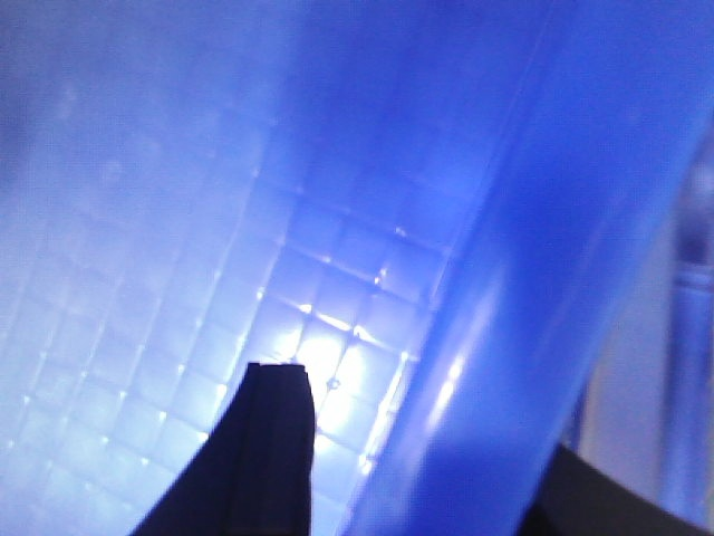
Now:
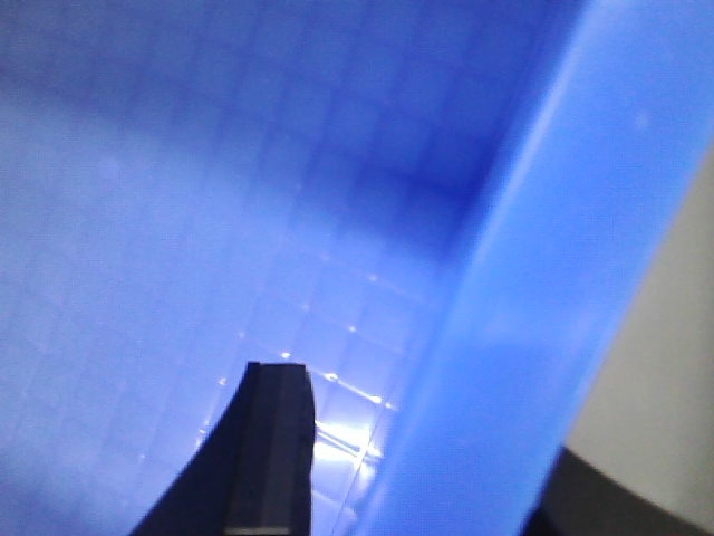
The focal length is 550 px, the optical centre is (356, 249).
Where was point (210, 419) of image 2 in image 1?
[210, 422]
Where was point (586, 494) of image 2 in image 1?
on the gripper
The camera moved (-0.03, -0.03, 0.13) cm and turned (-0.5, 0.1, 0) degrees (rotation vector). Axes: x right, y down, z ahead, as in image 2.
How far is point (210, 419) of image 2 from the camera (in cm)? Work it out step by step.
Match in image 1: (210, 422)
Lens distortion: small
With the camera's turn undone = (210, 422) rotated by (0.5, -0.1, 0) degrees = (209, 417)
Shift in y = 417 − 419 = -2 px, too small to triangulate
Estimated depth ≈ 24.2 cm
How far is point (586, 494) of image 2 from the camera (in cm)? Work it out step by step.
Match in image 1: it moves with the camera, so can't triangulate
Estimated depth ≈ 7.4 cm
